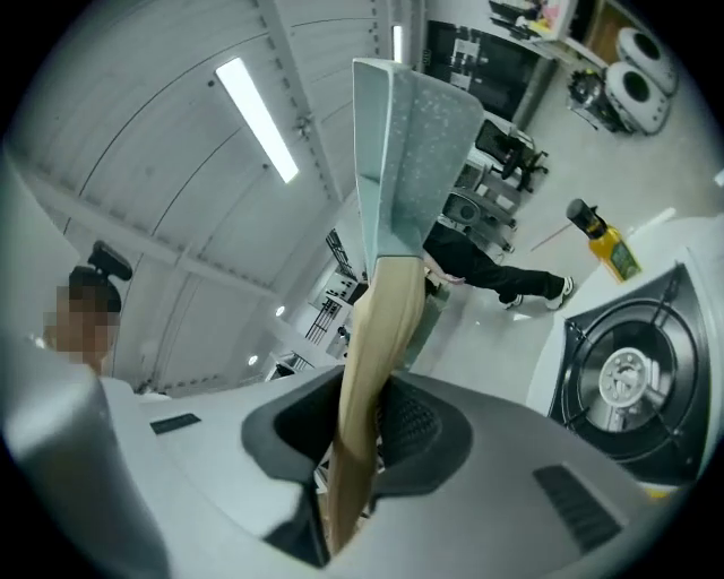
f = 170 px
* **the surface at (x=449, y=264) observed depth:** 1075 mm
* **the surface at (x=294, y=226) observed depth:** 2575 mm
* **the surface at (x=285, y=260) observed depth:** 2836 mm
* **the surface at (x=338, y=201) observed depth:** 2948 mm
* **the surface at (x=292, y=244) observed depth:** 2774 mm
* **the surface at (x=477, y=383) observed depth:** 1343 mm
